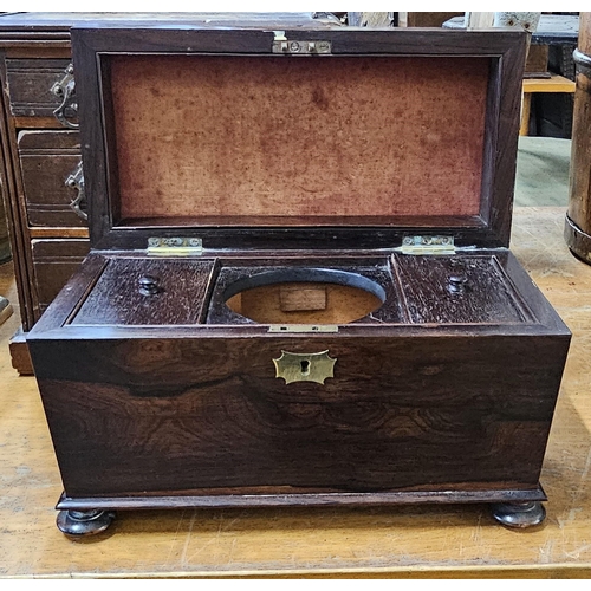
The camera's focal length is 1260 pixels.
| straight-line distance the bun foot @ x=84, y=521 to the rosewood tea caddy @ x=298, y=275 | 0.207 meters. |
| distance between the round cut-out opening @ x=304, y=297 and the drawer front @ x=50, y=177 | 0.212 meters. |
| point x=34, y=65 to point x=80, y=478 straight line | 0.304 meters. |
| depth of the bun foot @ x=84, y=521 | 0.761 meters. |
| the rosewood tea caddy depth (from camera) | 0.825 meters. |
